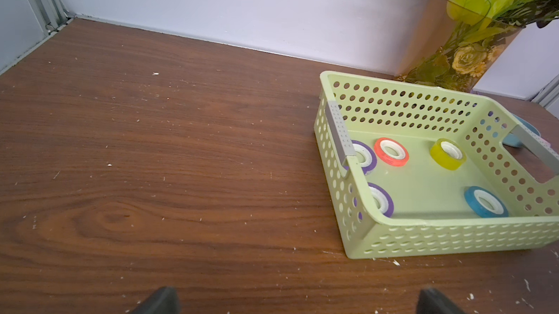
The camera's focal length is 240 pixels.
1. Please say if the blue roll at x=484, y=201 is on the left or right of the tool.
Right.
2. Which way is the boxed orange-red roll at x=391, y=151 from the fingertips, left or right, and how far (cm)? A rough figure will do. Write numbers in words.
Right fourteen centimetres.
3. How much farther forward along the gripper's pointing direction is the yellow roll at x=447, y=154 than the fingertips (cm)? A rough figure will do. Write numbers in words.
Twenty-six centimetres.
